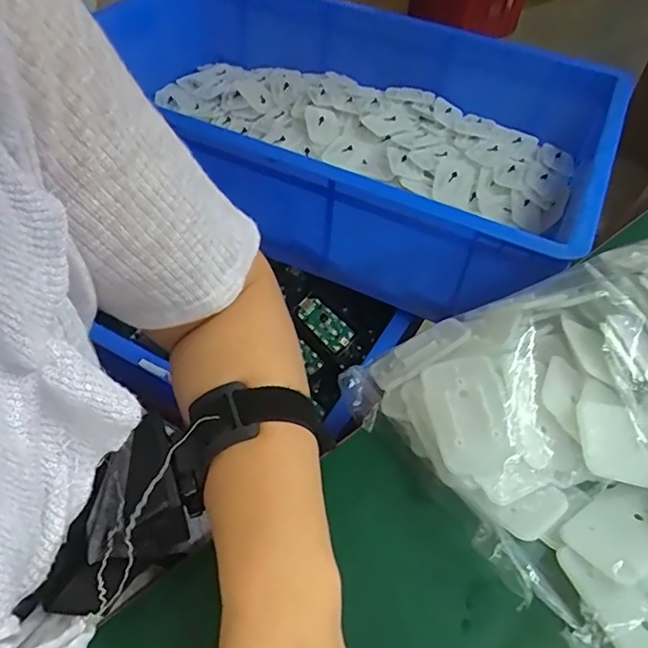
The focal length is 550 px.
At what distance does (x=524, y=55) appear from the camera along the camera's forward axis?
24.85 inches

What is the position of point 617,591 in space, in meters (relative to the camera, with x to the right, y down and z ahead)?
(0.144, 0.131, 0.267)

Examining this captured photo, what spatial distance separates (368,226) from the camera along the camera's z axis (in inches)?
20.40

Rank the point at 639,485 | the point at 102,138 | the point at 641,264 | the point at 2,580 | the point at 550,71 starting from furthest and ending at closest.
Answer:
the point at 550,71 > the point at 641,264 > the point at 639,485 > the point at 102,138 > the point at 2,580

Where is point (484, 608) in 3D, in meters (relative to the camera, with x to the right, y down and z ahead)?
(0.080, 0.142, 0.273)

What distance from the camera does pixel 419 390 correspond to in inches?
13.01

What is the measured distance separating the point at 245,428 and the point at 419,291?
31.9cm

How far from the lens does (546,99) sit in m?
0.626

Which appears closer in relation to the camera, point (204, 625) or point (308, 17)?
point (204, 625)

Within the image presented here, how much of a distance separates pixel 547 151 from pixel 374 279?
286 millimetres

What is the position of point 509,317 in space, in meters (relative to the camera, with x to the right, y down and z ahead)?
(0.116, -0.004, 0.340)

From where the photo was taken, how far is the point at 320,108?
0.676 m

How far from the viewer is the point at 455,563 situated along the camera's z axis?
11.23 inches

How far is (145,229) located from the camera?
9.53 inches

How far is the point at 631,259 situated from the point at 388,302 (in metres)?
0.250

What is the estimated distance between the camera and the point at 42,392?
0.184m

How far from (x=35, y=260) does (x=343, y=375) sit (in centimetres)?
21.9

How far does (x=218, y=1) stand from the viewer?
78.8cm

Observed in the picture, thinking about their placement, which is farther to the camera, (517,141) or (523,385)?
(517,141)

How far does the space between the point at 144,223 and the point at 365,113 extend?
507mm

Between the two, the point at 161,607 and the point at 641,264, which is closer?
the point at 161,607

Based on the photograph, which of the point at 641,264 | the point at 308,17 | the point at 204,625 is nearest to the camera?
the point at 204,625

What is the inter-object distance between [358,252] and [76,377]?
1.286 feet
